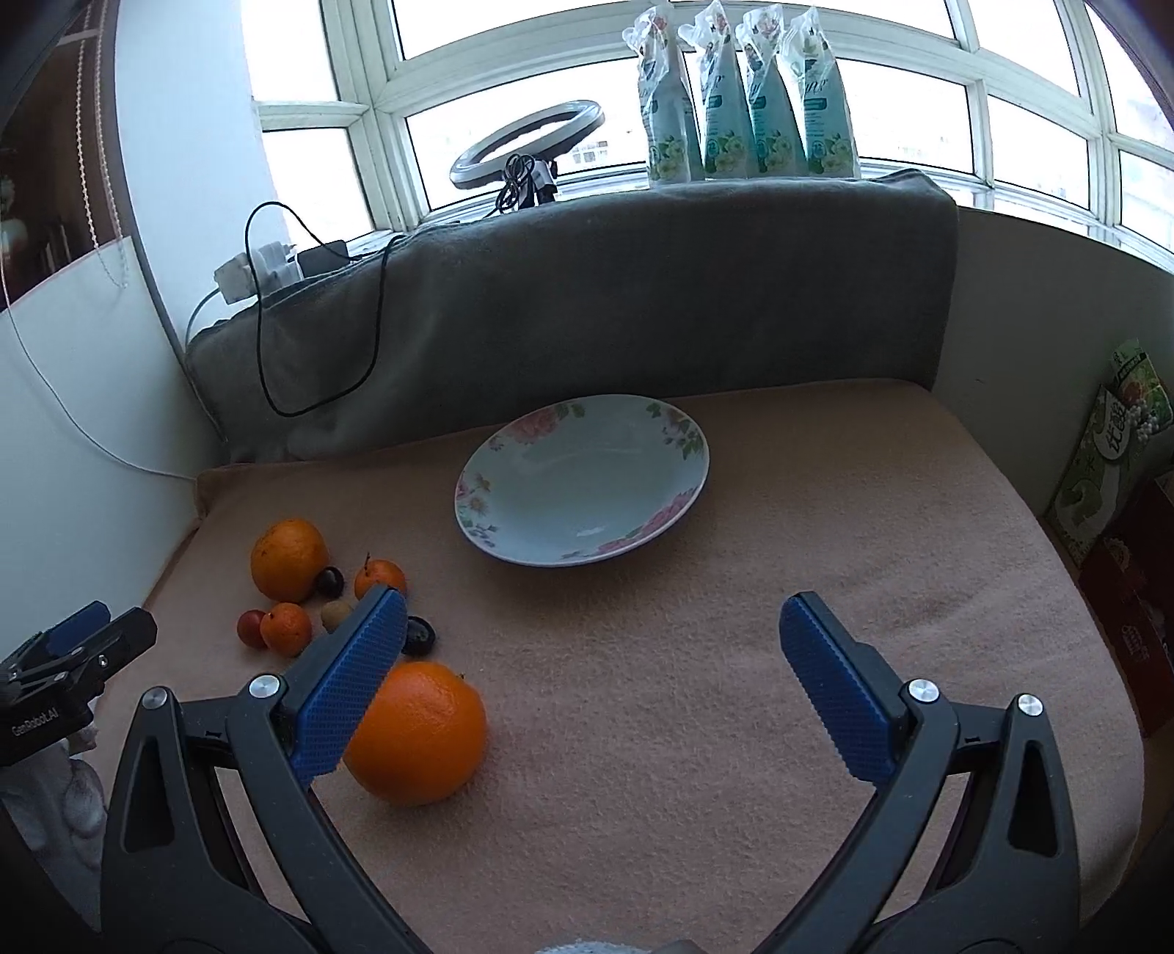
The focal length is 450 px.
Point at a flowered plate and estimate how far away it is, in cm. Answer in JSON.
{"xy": [580, 481], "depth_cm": 33.5}
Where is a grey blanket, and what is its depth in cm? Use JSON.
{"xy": [698, 286], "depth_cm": 31.8}
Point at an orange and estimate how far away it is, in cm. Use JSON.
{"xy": [417, 743], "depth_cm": 15.0}
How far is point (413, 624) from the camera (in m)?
0.24
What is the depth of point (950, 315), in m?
0.30
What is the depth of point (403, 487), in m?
0.38
